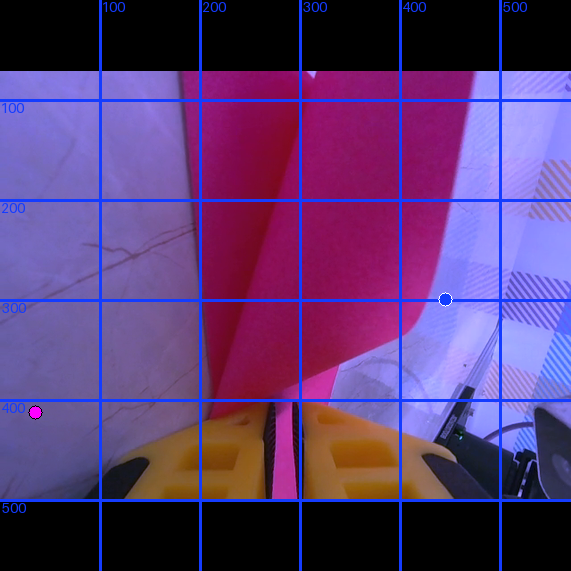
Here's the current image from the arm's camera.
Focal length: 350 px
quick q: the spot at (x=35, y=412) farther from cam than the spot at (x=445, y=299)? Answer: No.
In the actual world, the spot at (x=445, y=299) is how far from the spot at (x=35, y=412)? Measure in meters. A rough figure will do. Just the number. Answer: 0.23
